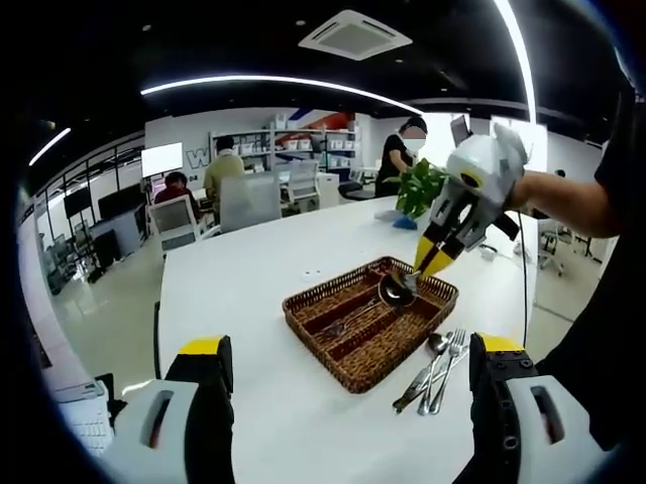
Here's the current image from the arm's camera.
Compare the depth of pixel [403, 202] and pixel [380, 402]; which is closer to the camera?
pixel [380, 402]
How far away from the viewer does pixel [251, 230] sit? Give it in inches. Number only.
39.1
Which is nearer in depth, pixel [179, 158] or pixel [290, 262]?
pixel [290, 262]
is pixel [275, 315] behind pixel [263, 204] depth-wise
No.
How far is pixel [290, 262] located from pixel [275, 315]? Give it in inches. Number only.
10.1
